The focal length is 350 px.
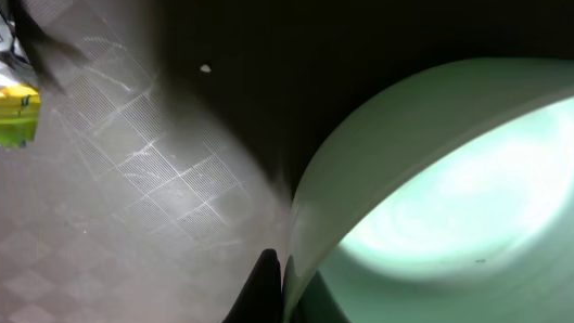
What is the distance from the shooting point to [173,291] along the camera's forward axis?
13.1cm

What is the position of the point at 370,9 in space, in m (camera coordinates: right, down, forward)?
(0.021, -0.039, 0.088)

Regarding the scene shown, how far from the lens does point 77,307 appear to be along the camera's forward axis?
0.129 metres

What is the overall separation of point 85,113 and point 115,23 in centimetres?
2.6

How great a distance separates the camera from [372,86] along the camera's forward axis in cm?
9.9

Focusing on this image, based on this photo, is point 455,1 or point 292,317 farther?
point 455,1

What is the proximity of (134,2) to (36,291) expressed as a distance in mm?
107

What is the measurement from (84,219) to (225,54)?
6.9cm

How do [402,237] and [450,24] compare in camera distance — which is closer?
[450,24]

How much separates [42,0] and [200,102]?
4.2 centimetres

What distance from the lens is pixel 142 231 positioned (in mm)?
115

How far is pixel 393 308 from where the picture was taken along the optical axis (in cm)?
13.2

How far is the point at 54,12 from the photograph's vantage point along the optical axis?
0.078 meters

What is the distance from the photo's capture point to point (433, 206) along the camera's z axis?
12.0 cm

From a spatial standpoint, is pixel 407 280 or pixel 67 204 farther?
pixel 407 280

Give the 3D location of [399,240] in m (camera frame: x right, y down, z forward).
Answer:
(0.040, 0.028, 0.128)

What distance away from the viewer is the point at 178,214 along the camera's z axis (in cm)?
11.3

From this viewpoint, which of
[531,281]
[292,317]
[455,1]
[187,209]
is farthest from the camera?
[531,281]

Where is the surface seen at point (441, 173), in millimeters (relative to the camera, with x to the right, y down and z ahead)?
(49, 4, 113)

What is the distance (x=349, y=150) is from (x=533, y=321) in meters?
0.104

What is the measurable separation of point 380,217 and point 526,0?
0.075 meters

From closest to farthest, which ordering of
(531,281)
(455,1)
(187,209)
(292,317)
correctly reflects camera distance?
(292,317) < (455,1) < (187,209) < (531,281)

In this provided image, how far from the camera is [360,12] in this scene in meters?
0.088
